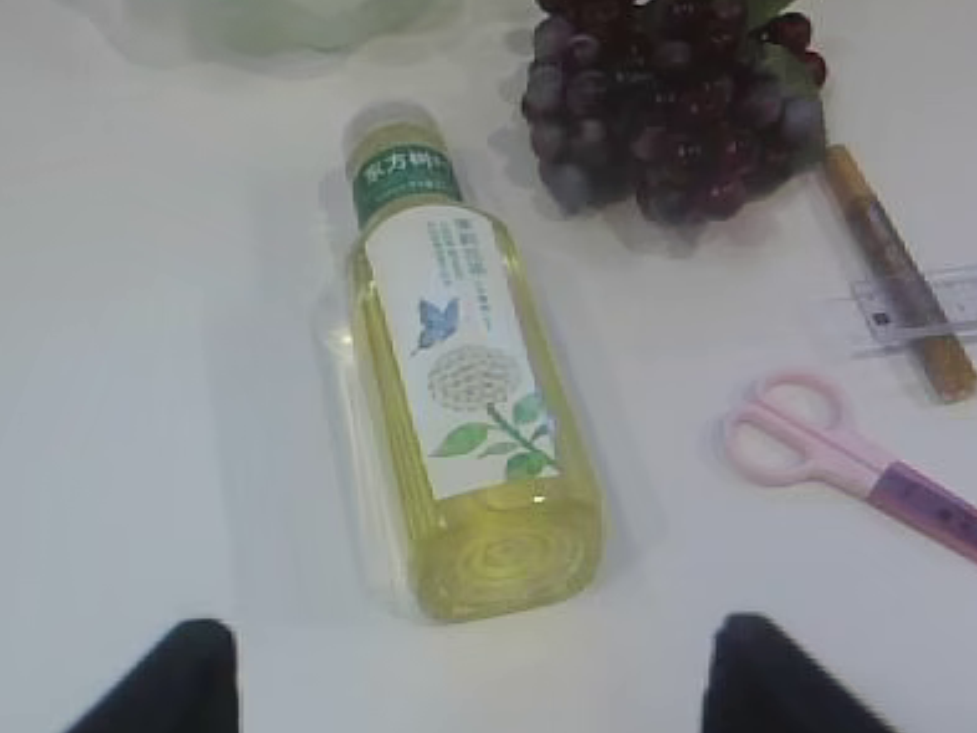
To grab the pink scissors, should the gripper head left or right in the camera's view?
right
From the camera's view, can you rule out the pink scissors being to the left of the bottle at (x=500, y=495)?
yes
